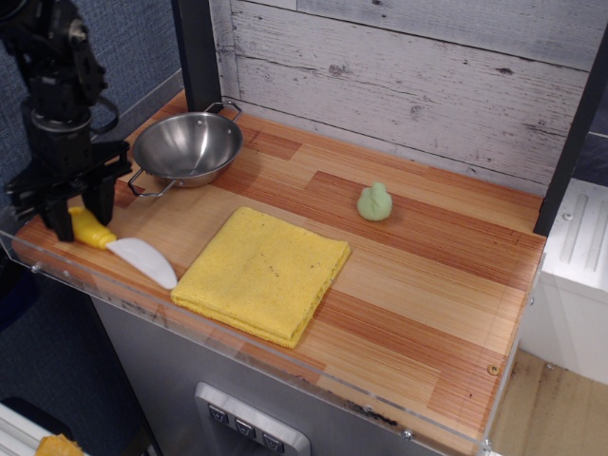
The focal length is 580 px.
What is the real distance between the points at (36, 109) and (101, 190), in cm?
8.4
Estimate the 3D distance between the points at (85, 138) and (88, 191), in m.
0.067
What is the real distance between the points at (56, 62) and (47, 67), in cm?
1.0
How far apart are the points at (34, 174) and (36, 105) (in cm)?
5.7
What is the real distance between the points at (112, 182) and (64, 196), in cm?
3.8
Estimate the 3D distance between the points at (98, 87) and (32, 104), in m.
0.051
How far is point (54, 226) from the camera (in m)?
0.451
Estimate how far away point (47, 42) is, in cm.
33.4
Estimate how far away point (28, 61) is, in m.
0.398
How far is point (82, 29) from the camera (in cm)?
37.7
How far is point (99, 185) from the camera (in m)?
0.462
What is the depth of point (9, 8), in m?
0.289
